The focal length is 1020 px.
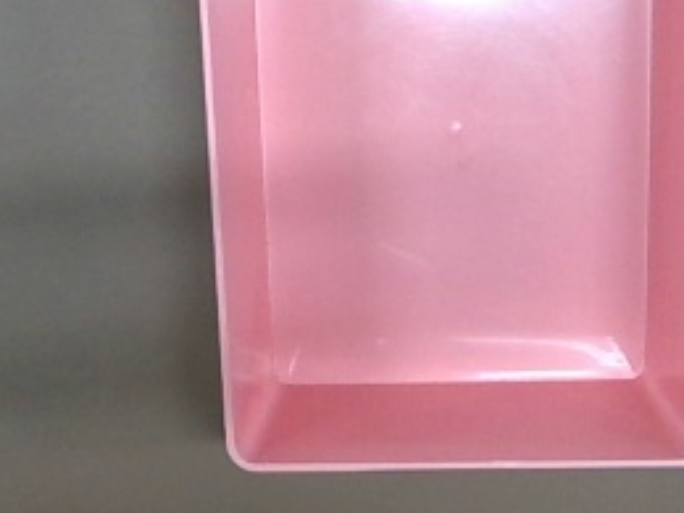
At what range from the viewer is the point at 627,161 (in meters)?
0.573

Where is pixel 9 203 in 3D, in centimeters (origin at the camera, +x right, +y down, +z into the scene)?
(-19.8, -3.2, 60.8)

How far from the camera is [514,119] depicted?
0.573 meters

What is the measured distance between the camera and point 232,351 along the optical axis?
525 mm

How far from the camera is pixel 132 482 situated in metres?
0.642

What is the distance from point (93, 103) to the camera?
1.936ft

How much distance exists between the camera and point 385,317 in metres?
0.607

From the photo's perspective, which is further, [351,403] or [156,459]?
[156,459]

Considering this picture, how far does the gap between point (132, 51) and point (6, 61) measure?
0.075 metres

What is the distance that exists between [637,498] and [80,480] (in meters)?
0.345

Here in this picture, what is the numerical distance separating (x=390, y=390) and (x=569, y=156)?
17.1cm

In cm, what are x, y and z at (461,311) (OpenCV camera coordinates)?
(7.1, 3.2, 60.2)

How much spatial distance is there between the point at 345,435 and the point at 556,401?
0.123 meters

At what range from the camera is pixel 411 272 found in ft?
1.966

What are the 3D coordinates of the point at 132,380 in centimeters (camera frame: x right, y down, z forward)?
(-12.7, 7.5, 62.7)

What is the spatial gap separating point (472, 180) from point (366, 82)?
0.082 metres

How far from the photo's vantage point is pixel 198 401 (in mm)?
627

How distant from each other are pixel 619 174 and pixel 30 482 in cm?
40.7

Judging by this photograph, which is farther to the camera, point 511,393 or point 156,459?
point 156,459

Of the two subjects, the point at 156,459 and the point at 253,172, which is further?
the point at 156,459

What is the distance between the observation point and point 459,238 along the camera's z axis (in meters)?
0.592
